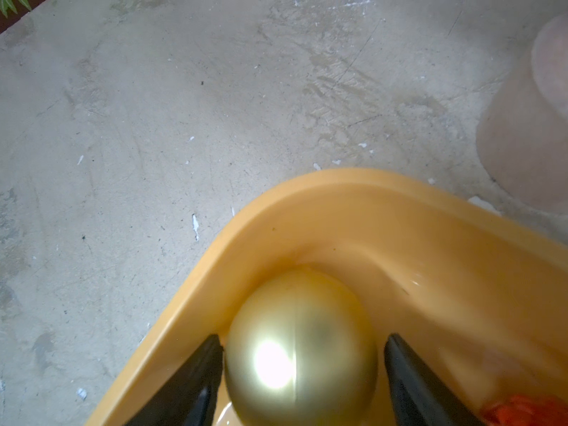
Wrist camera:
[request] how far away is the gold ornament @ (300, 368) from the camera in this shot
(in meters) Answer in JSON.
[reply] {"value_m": 0.074}
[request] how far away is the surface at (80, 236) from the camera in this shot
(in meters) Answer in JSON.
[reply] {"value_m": 0.187}
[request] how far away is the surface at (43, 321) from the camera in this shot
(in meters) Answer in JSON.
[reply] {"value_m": 0.171}
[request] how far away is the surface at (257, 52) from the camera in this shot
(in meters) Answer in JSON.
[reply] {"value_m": 0.206}
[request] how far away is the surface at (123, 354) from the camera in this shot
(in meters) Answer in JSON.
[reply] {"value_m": 0.148}
